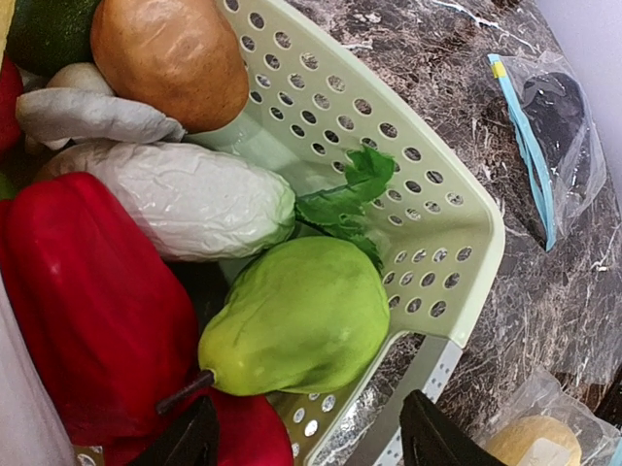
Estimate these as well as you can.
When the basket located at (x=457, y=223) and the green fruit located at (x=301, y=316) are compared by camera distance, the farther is the basket.
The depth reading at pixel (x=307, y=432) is 14 cm.
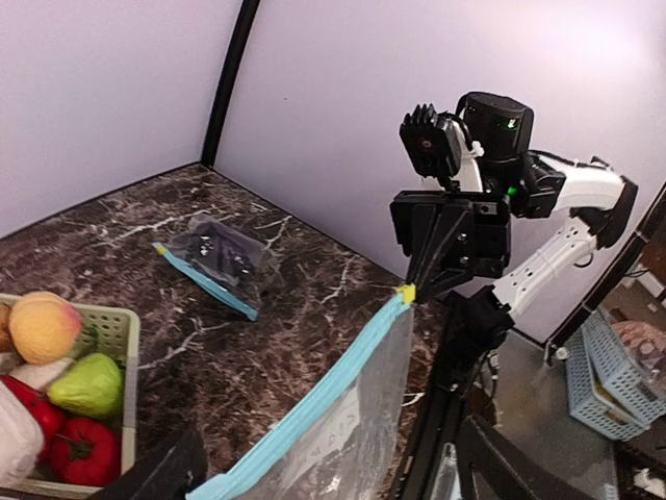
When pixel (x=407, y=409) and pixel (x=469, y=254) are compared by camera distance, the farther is pixel (x=407, y=409).
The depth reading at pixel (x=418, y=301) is 23 cm.
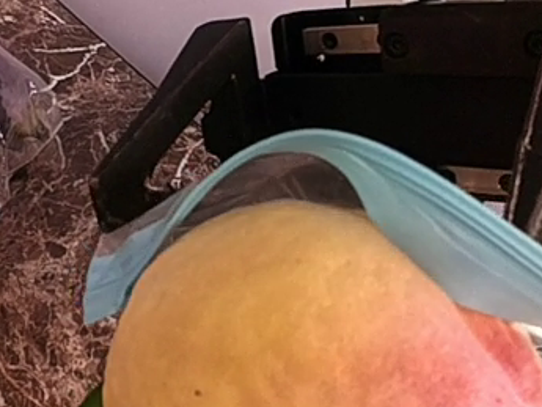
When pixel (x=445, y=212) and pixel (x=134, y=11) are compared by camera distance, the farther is pixel (x=134, y=11).
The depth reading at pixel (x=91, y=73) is 57 cm.
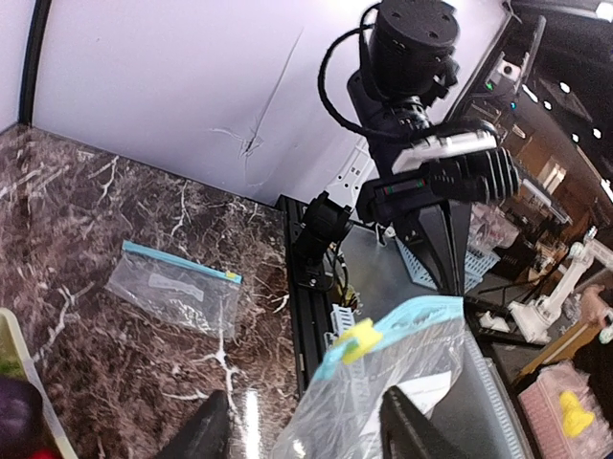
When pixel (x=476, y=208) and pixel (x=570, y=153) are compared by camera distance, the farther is pixel (x=570, y=153).
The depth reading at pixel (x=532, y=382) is 68 cm.
